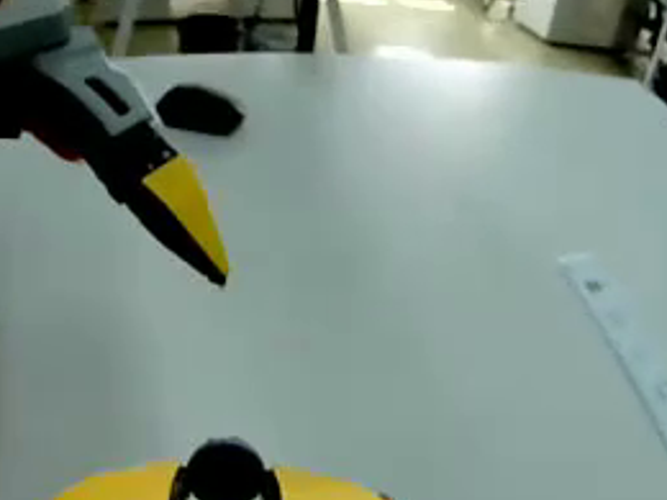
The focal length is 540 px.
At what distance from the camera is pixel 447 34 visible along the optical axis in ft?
10.617

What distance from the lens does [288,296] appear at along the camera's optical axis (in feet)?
1.370

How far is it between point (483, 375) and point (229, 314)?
0.197m

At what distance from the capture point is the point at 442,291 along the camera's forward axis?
1.492ft

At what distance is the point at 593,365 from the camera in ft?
1.393

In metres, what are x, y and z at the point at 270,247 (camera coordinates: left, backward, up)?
(0.052, -0.454, 0.002)

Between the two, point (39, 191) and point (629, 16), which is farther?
point (629, 16)

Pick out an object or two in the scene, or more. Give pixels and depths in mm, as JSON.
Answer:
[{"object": "dark stopper", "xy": [221, 470], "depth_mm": 118}]

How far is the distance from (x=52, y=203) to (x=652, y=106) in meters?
1.066

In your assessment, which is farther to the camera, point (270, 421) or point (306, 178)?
point (306, 178)

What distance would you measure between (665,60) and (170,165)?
443.4 centimetres

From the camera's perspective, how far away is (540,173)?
635 mm

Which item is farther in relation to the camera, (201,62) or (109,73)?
(201,62)

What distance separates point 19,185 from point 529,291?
0.483 metres

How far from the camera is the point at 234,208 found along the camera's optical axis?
0.479 metres

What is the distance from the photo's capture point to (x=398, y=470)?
329 mm

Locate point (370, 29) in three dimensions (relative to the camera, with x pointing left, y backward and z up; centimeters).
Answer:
(-26.1, -303.5, 128.4)

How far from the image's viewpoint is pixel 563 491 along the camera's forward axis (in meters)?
0.334
